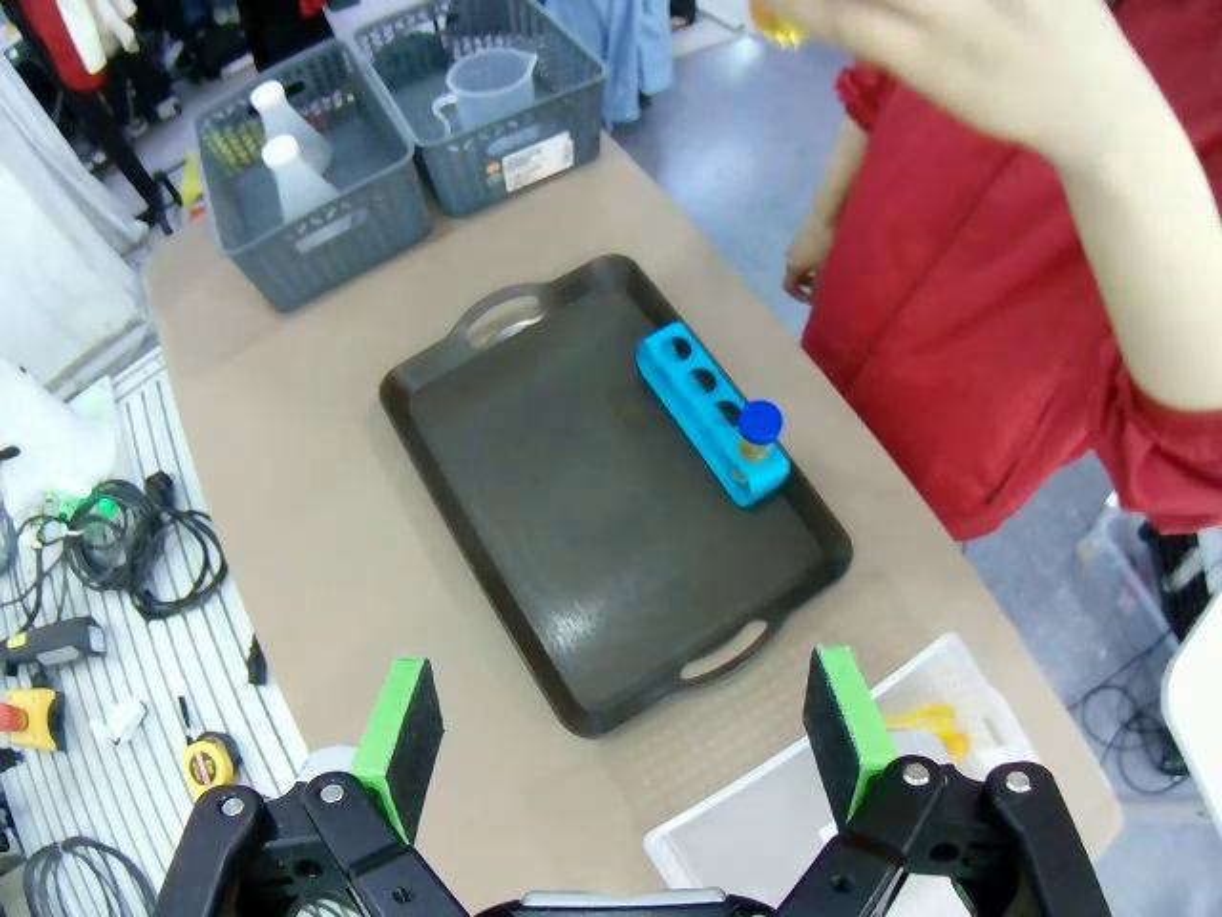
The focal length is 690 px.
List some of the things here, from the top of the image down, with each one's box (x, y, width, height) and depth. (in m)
1. gray plastic basket: [353, 0, 252, 216], 0.789 m
2. gray plastic basket: [195, 40, 237, 271], 0.656 m
3. clear measuring cup: [432, 48, 106, 86], 0.728 m
4. white plastic bottle: [250, 80, 82, 96], 0.679 m
5. white plastic bottle: [262, 136, 76, 86], 0.665 m
6. yellow plastic object: [179, 151, 25, 61], 1.623 m
7. dark brown tray: [380, 256, 472, 480], 0.594 m
8. blue tube rack: [636, 323, 154, 185], 0.601 m
9. vial with blue cap: [737, 399, 46, 63], 0.512 m
10. black cable coil: [65, 472, 162, 147], 0.742 m
11. white plastic tray: [643, 634, 394, 283], 0.509 m
12. yellow plastic object: [886, 703, 84, 59], 0.514 m
13. yellow plastic object: [183, 734, 54, 65], 0.623 m

